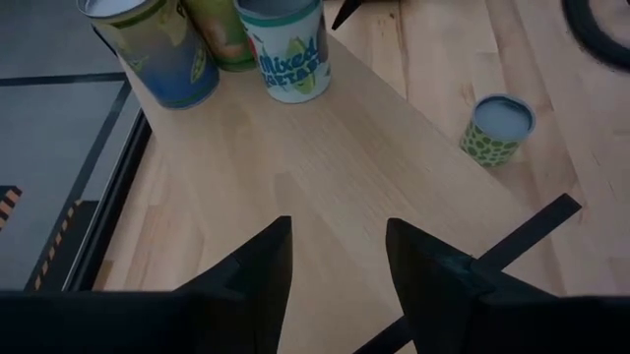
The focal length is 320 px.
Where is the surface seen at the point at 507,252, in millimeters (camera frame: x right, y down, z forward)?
(101, 38, 168)

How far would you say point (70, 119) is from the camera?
1.745 metres

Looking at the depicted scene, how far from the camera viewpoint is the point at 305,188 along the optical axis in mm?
241

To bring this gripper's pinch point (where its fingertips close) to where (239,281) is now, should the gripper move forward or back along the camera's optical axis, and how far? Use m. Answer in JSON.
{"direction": "back", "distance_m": 0.047}

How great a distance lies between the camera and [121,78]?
185.1 cm

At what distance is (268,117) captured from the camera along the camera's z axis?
27.9 centimetres

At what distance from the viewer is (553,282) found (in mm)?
318

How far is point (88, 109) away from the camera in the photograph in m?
1.764

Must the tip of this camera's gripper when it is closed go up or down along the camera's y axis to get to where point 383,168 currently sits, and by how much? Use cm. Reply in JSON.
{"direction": "up", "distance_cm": 2.8}

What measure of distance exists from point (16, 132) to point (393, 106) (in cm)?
229.8

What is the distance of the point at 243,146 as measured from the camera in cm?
26.9

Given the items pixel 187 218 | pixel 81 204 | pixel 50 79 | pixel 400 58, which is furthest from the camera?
pixel 50 79

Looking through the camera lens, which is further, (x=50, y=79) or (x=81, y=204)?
(x=50, y=79)

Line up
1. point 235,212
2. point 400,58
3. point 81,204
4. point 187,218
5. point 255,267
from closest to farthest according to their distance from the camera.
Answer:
point 255,267
point 235,212
point 187,218
point 400,58
point 81,204

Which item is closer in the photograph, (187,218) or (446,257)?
(446,257)

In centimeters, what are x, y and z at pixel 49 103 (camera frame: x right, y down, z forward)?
(-155.4, -44.6, 183.1)

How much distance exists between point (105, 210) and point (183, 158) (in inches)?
9.00

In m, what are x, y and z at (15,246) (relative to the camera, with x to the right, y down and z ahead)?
(-1.344, 0.294, 1.405)

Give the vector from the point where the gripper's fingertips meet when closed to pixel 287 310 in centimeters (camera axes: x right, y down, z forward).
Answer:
(-2.9, 6.3, 9.2)

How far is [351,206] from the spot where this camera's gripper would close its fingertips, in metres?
0.120

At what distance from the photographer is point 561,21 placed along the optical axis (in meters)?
0.480

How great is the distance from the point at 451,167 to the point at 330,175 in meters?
0.089

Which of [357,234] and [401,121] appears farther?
[401,121]

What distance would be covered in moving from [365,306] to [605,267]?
0.944 ft

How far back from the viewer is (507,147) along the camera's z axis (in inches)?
13.69

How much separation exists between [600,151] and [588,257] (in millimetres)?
137

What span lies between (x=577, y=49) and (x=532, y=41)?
5.9 cm
